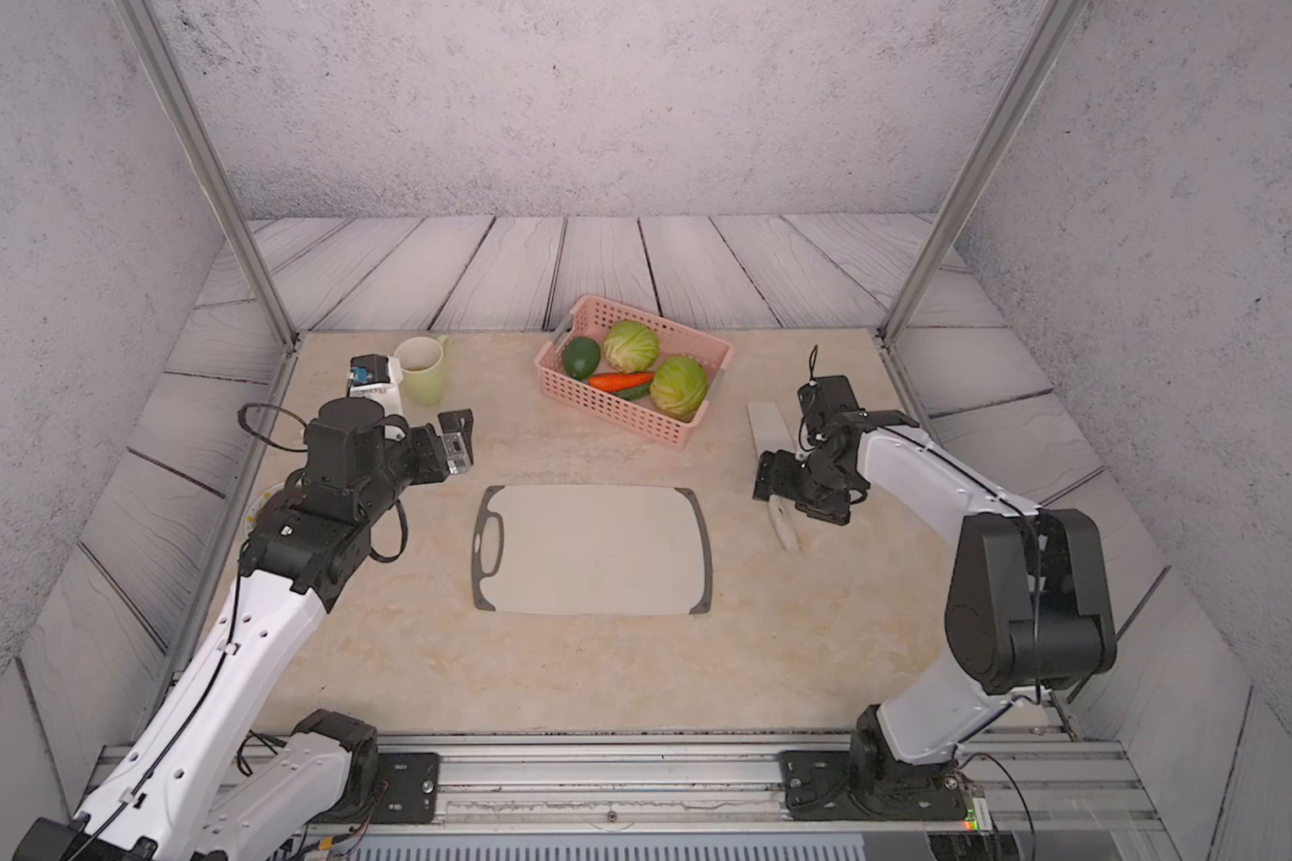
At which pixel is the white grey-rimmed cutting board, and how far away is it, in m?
(607, 549), 0.952 m
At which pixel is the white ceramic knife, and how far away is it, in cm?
(770, 434), 108.2 cm
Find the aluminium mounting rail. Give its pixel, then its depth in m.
(1053, 785), 0.758 m
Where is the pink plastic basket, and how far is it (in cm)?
(588, 317), 121.6 cm
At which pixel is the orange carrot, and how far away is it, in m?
(606, 383), 1.128 m
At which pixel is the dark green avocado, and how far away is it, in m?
(580, 359), 1.149 m
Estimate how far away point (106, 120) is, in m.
0.780
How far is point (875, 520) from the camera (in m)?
0.984
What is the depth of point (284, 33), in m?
0.862
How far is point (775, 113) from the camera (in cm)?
94.9
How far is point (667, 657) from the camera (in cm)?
84.9
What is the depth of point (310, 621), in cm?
49.5
